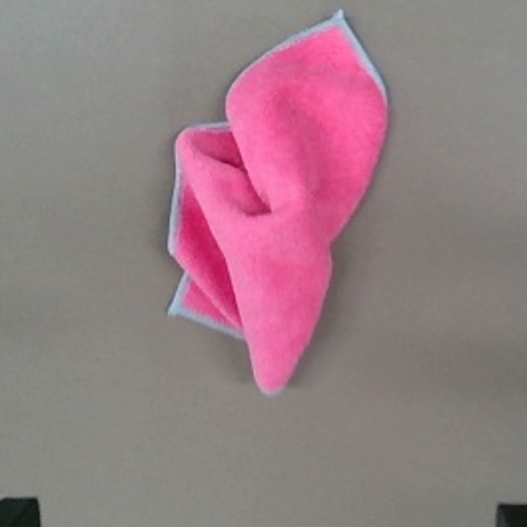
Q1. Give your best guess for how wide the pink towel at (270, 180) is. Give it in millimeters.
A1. around 115 millimeters

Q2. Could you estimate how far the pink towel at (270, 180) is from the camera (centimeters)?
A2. around 45.9 centimeters

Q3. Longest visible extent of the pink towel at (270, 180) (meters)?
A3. around 0.214 meters

